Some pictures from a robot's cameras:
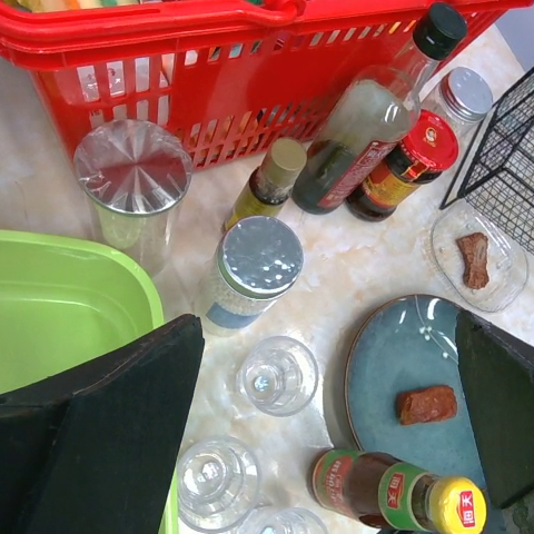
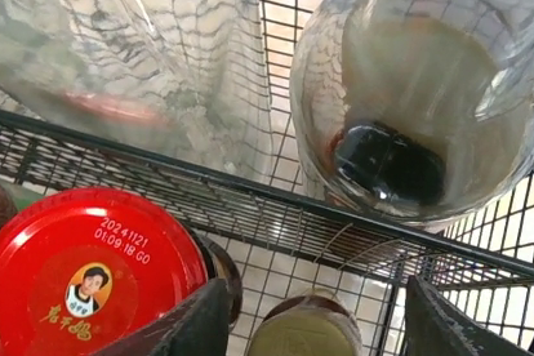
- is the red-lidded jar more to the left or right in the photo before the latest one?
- right
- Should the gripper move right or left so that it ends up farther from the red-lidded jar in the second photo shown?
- right
